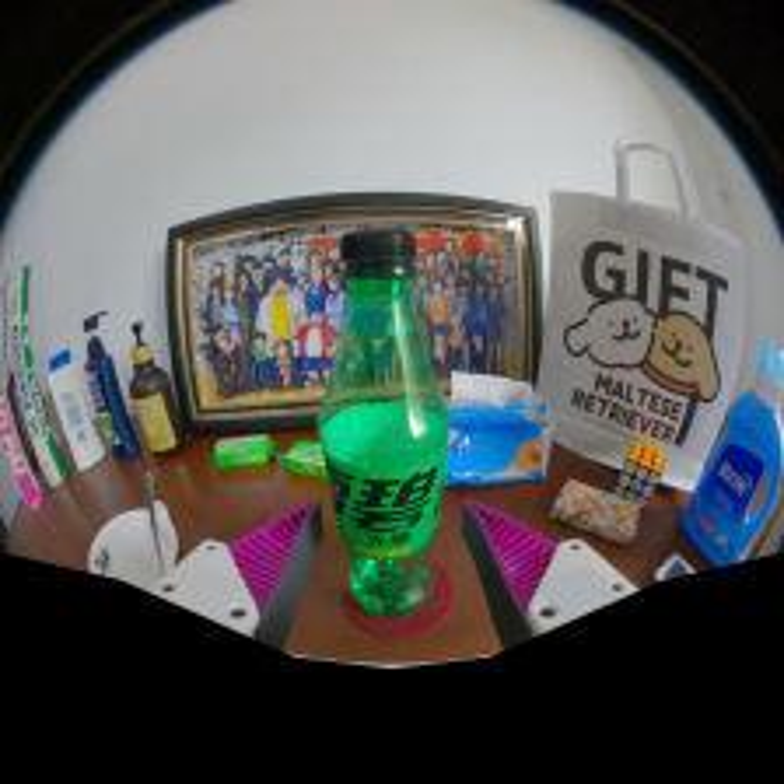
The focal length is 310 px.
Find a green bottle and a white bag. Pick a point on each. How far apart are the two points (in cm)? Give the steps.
Green bottle: at (383, 421), depth ~ 11.9 cm
White bag: at (645, 323), depth ~ 26.1 cm
Offset in the image plane ~ 31.8 cm
Depth offset = 26.1 - 11.9 = 14.2 cm
Distance = sqrt(offset in the image plane**2 + depth offset**2) = sqrt(31.8**2 + 14.2**2) = 34.8 cm
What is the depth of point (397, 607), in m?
0.176
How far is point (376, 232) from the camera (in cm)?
10.2
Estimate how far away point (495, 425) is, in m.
0.326
